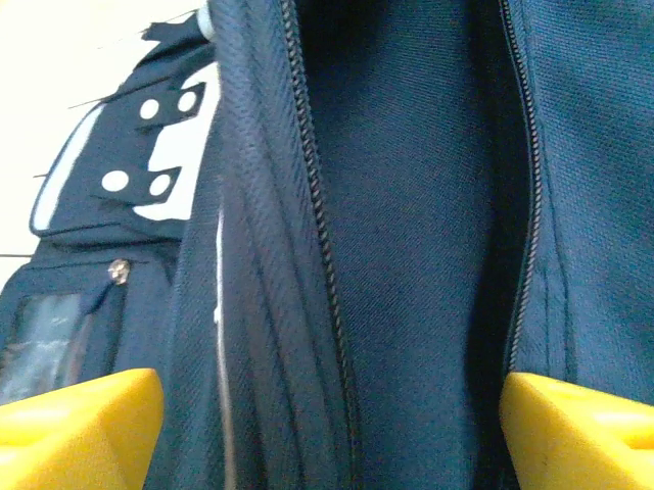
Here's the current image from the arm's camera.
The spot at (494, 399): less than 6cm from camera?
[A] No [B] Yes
A
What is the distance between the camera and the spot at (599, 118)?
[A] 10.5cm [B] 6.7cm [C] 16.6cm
A
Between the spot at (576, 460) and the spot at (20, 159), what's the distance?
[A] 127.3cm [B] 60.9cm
B
